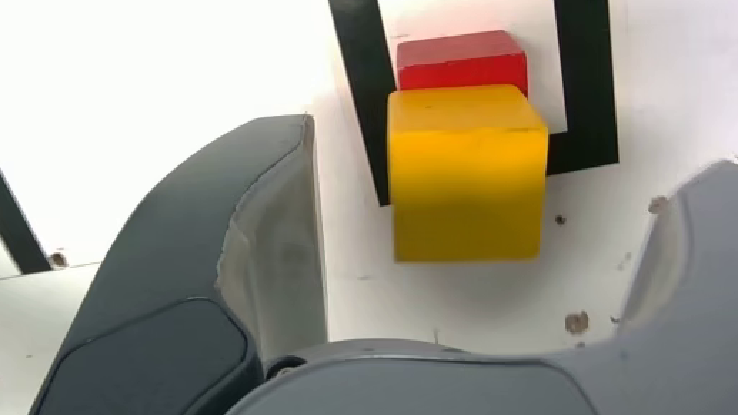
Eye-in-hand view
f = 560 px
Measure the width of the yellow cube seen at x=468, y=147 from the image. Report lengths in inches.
1.6 inches

